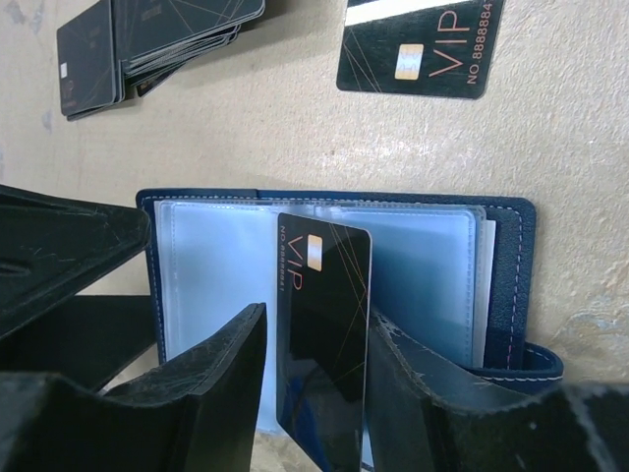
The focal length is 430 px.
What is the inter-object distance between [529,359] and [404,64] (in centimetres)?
10.0

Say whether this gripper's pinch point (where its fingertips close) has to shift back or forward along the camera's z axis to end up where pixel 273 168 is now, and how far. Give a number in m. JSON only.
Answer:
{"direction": "forward", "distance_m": 0.032}

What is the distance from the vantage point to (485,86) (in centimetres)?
12.6

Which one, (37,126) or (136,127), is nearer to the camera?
(136,127)

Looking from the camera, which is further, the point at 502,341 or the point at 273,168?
the point at 273,168

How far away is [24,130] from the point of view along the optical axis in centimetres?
33.6

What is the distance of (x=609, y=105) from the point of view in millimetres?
108

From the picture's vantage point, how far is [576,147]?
114 millimetres

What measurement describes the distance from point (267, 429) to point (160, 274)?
84 millimetres

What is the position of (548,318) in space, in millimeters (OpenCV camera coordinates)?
(67, 24, 121)

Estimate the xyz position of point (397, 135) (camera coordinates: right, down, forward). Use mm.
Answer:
(28, -34, 145)

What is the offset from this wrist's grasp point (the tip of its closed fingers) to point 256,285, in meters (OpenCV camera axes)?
(-0.022, -0.008, 0.023)

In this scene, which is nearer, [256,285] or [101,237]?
[101,237]

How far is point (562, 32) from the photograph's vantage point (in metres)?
0.113

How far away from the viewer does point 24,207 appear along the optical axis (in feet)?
0.426

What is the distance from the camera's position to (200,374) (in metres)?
0.081

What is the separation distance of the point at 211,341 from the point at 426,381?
51mm

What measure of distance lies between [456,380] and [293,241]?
8.0cm

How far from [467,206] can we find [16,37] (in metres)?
0.369

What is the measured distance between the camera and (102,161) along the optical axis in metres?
0.265

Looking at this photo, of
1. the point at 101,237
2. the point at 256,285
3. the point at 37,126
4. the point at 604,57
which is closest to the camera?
the point at 604,57

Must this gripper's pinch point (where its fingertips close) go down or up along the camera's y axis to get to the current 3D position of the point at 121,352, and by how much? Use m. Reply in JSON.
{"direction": "down", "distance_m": 0.029}

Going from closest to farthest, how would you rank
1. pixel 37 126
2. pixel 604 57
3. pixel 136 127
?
pixel 604 57 → pixel 136 127 → pixel 37 126

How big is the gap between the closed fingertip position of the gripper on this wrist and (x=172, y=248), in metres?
0.076

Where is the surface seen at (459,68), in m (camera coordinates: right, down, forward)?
(0.044, -0.051, 0.130)

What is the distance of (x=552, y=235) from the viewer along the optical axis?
0.390ft

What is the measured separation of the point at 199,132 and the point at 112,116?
0.269 feet
